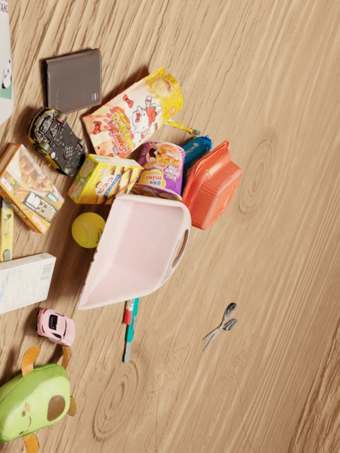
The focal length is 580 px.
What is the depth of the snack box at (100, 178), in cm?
105.1
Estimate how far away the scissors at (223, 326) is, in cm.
169.3
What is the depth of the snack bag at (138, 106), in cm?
106.6
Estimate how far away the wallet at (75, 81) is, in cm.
94.9
